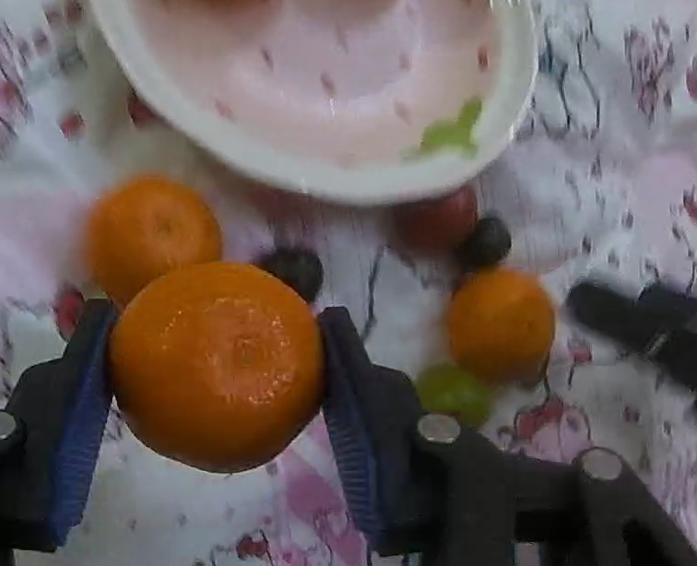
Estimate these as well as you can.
how far away is the point at column 33, row 523 from the camera in this shot
[millimetres] Roughly is fine. Tell me briefly. Answer: Depth: 62 mm.
What distance is the pink plate at pixel column 488, row 138 from the camera at (millimetres)? Roughly is fine. Tell me briefly. Answer: 219 mm, roughly.
Guess how far the green fruit at pixel column 455, row 389 is from the lens. [millimetres] Roughly is fine. Answer in a sentence. Answer: It's 204 mm away.
Camera distance of the red fruit at pixel column 437, row 214 (millimetres)? Roughly is fine. Tell me briefly. Answer: Roughly 213 mm from the viewpoint.
What's the distance to the point at column 159, row 501 from the camera position (millimetres)? Roughly is fine. Tell me briefly. Answer: 166 mm or so.
how far away is the point at column 447, row 439 from the camera in this shot
[millimetres] Roughly is fine. Tell me briefly. Answer: Around 83 mm.
How far is the point at column 218, row 304 from where the picture was taken (millimetres)? Roughly is fine. Answer in a sentence. Answer: Its depth is about 99 mm.
I need the actual distance from the green fruit at pixel column 455, row 389 to the point at column 41, row 185, not the on-screen one. [millimetres] Roughly is fine. Answer in a sentence. Answer: I'd say 162 mm.
